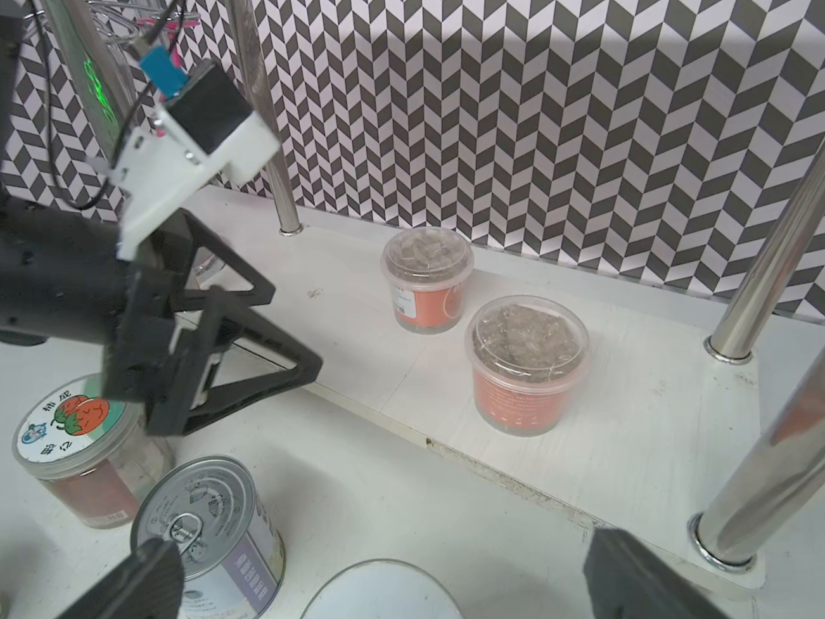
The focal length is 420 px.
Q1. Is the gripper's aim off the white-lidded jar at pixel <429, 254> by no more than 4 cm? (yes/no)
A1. no

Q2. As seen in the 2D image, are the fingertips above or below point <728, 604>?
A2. In the 2D image, the fingertips are above point <728, 604>.

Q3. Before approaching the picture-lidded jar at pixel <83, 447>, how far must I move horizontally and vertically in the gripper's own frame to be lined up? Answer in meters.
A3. Move the gripper 0.192 m left and 0.122 m down.

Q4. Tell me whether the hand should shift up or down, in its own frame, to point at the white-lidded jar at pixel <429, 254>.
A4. To aim directly at the white-lidded jar at pixel <429, 254>, the end effector must shift, in its own frame, down.

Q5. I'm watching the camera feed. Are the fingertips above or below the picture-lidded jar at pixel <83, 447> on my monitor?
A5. In the picture, the fingertips are below the picture-lidded jar at pixel <83, 447>.

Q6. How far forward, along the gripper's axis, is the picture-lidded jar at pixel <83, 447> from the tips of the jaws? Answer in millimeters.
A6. Roughly 153 mm.

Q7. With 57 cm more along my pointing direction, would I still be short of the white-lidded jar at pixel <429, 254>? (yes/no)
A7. no

